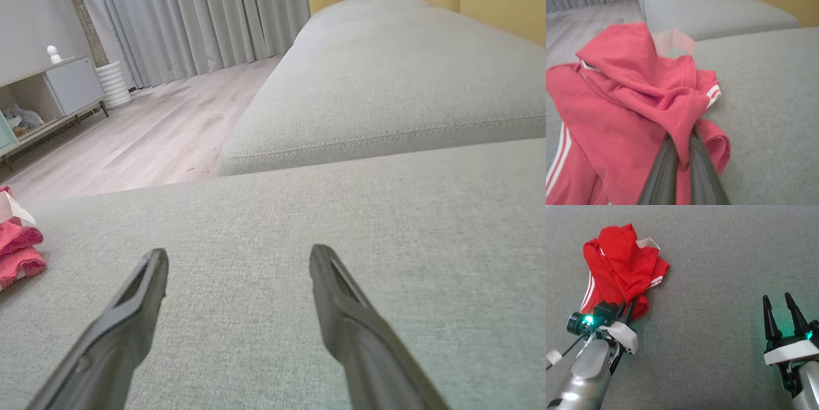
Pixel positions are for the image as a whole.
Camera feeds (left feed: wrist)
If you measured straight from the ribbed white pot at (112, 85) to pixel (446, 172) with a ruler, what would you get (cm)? 334.4 centimetres
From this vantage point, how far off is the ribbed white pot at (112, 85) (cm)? 305.5 centimetres
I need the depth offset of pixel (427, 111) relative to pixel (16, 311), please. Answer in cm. 26.2 centimetres
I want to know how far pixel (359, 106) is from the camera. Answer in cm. 53.5 centimetres
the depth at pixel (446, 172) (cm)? 28.0 centimetres
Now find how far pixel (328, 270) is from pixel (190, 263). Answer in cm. 15.8 centimetres
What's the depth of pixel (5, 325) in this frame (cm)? 21.7 centimetres
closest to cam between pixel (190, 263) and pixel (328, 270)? pixel (328, 270)
